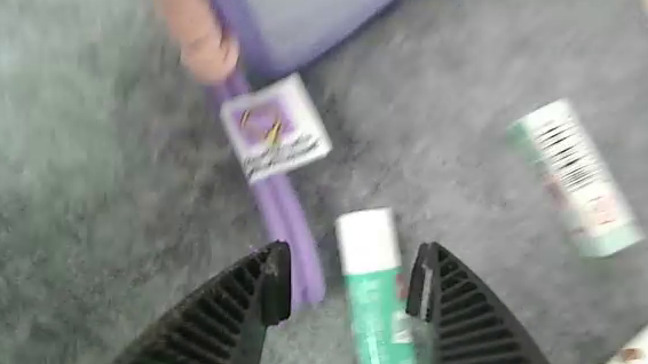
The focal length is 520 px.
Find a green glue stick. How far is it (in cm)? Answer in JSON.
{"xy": [379, 322], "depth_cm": 17.3}
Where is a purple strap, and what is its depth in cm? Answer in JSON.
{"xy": [283, 221], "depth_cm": 18.9}
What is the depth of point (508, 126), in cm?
20.8
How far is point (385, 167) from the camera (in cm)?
20.2
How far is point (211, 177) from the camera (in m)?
0.197
